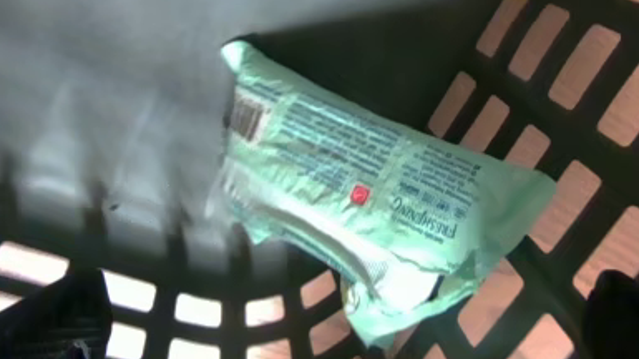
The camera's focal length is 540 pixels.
If this photo were turned upside down, which would then appear higher in it: the barcode located at (249, 110) or the packet located at (400, 206)?
the packet

If you crop this photo a little at a time from the bottom edge, which of the barcode located at (249, 110) or the packet located at (400, 206) gets cut off first?
the packet

